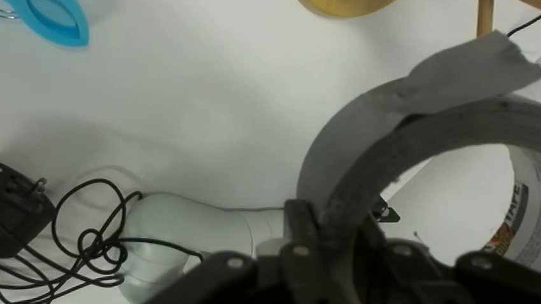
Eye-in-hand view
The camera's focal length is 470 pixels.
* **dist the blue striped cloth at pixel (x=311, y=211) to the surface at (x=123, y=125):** Not in the image
* **grey masking tape pixel:** (x=502, y=124)
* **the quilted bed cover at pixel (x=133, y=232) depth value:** No quilted bed cover in this image
